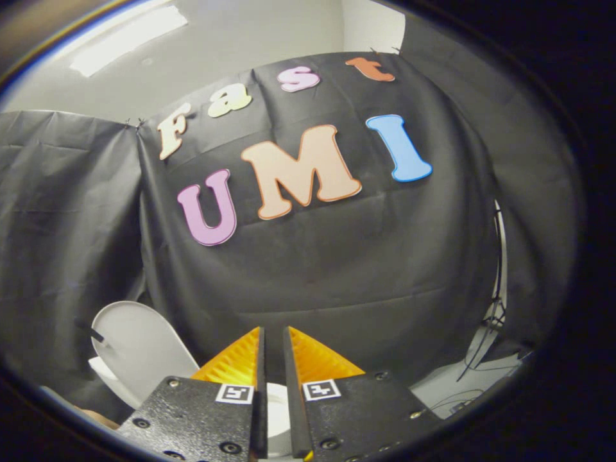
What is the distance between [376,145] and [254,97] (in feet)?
2.173

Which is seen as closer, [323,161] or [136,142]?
[323,161]

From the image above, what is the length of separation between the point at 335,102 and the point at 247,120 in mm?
405

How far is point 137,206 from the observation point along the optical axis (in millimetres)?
859

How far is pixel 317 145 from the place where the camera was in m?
0.696

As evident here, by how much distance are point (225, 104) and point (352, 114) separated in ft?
2.214

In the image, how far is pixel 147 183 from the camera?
2.895ft

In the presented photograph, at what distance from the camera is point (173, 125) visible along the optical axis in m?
0.912

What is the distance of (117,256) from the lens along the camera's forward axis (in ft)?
2.176

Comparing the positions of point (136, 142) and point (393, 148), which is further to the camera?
point (136, 142)

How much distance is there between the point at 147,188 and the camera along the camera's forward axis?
34.61 inches

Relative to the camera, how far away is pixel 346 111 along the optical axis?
693 mm

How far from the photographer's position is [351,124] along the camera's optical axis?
2.239 feet

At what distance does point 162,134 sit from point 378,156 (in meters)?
1.257

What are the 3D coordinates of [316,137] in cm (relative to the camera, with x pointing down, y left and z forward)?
(-39.8, -4.2, 70.0)

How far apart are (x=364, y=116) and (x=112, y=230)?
129.6 centimetres

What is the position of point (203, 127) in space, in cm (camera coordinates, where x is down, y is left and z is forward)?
(-63.2, 51.9, 84.5)

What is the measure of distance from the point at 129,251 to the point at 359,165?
1135 mm

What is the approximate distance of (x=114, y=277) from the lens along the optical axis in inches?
23.98

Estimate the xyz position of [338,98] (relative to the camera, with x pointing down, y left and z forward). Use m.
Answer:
(-0.650, -0.161, 0.705)
